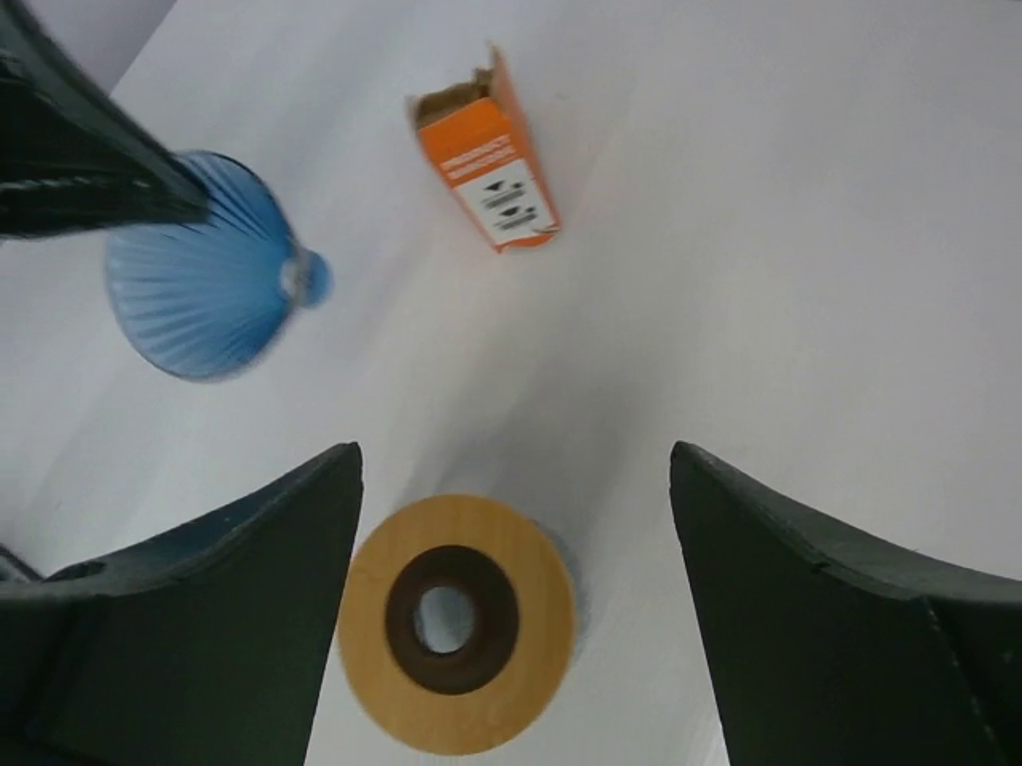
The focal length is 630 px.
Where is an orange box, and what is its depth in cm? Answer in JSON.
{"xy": [470, 126], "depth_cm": 34.6}
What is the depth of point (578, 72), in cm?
50.7
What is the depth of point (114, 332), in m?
0.54
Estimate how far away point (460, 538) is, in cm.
31.2
